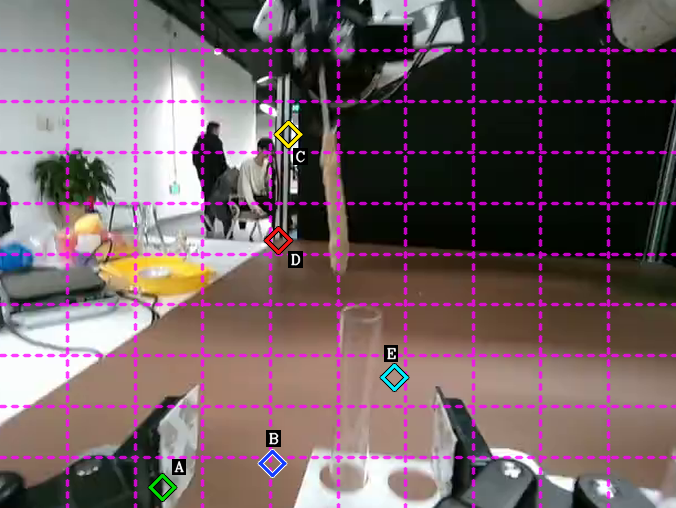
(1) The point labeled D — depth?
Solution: Around 1402 millimetres
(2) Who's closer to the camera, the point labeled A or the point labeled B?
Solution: The point labeled A
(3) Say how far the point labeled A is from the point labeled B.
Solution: Around 255 millimetres
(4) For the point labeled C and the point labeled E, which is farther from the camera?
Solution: The point labeled C
